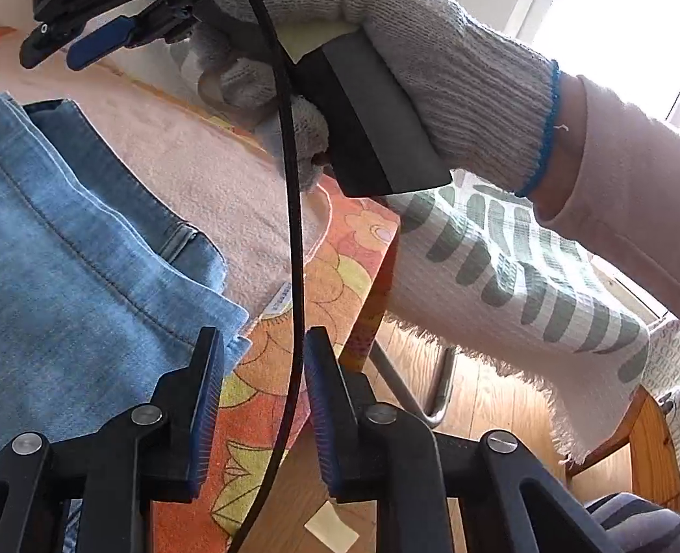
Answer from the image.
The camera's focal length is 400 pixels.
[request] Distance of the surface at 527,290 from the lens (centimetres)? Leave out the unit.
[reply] 35.1
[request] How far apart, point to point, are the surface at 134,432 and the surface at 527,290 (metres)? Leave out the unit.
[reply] 0.358
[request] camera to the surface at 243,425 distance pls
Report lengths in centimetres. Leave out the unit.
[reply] 15.2
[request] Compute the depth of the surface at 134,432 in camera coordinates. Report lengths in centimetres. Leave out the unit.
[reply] 6.8
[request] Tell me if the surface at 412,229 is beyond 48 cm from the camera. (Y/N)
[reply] N
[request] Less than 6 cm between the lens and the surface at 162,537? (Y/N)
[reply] N
